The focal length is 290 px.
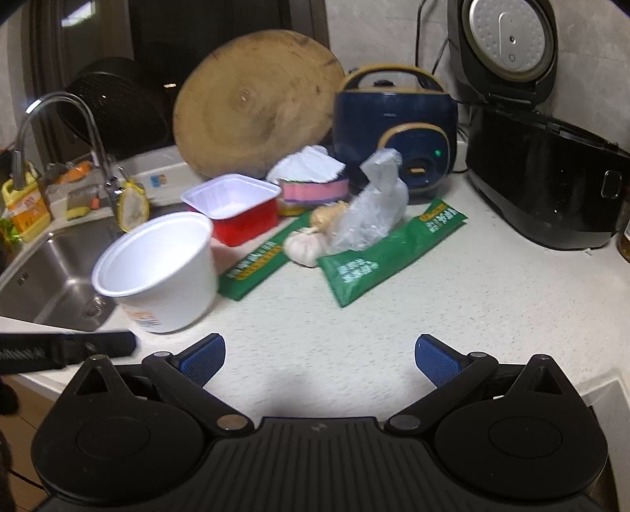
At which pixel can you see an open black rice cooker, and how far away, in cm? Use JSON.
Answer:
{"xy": [543, 173], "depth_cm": 28.8}

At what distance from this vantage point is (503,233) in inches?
14.64

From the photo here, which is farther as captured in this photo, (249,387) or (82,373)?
(249,387)

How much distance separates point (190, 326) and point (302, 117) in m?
0.428

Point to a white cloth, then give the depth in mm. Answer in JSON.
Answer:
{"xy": [307, 165], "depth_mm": 427}

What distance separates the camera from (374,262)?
0.987ft

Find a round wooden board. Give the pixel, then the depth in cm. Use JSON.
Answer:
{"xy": [256, 106], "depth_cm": 52.0}

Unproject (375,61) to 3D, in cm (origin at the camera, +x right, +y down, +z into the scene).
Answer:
(11.7, -42.8, 50.1)

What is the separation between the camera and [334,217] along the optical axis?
14.95 inches

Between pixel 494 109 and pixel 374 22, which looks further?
pixel 374 22

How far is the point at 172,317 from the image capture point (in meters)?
0.262

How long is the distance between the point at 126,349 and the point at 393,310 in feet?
0.775

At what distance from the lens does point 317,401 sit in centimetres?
21.3

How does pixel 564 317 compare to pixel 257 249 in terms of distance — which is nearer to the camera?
pixel 564 317

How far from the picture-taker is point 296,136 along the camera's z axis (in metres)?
0.530

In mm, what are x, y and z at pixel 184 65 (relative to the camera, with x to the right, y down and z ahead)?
(-343, -508, 563)

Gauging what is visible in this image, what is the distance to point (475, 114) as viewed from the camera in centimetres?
41.8

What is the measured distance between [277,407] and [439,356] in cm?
15.1

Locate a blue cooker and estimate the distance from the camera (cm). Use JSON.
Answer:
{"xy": [394, 126], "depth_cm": 36.4}

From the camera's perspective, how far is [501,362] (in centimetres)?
21.4

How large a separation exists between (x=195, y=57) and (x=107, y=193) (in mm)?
400

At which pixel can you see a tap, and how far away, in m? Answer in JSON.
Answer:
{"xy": [96, 139], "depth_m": 0.480}

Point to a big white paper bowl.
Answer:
(158, 272)
